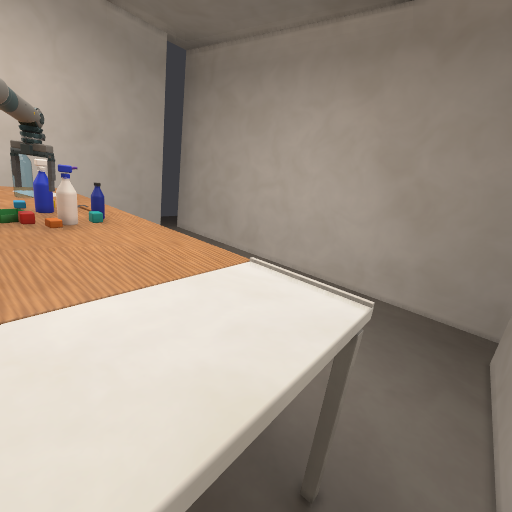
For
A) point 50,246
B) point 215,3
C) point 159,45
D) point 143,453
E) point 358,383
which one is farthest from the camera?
point 159,45

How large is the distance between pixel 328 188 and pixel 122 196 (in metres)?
2.602

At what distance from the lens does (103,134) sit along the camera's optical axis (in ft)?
10.730

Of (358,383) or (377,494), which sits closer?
(377,494)

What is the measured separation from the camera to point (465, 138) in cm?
220.2

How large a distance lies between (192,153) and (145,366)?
4.172m

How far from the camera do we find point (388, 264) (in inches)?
106.10

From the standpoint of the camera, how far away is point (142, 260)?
0.950 m

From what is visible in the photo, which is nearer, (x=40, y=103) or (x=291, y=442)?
(x=291, y=442)

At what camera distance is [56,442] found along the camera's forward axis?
0.334 metres

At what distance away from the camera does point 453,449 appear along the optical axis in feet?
4.089

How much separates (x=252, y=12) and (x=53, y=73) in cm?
206.7

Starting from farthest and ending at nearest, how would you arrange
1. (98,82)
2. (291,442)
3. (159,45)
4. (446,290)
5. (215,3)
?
1. (159,45)
2. (98,82)
3. (215,3)
4. (446,290)
5. (291,442)

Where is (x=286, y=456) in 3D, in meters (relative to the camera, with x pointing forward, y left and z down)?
(1.111, -0.121, 0.797)

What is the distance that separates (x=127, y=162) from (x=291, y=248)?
2355 mm

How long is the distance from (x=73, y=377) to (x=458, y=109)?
2909 mm

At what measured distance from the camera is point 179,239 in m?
1.265

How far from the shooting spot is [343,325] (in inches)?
27.74

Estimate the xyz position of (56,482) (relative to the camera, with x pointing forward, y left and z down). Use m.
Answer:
(0.295, 0.210, 0.239)

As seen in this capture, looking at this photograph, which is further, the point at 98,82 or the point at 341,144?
the point at 98,82

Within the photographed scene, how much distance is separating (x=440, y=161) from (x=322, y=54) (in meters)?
1.576

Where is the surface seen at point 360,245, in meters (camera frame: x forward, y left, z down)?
(2.835, -1.060, -0.106)

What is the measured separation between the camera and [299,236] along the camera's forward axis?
10.697 feet
